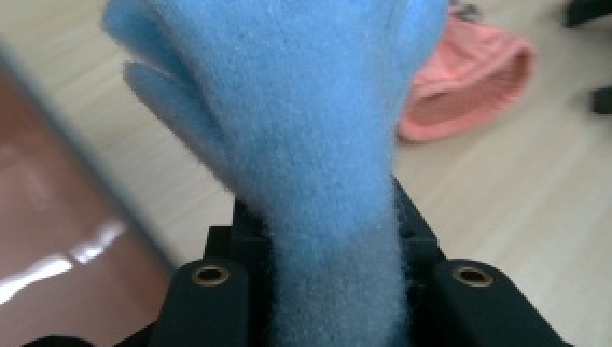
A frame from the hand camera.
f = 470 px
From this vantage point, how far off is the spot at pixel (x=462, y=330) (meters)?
0.06
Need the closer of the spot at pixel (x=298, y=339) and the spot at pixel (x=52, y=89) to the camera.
spot at pixel (x=298, y=339)
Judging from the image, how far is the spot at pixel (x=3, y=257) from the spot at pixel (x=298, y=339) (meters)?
0.19
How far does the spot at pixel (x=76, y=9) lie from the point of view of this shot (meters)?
0.27
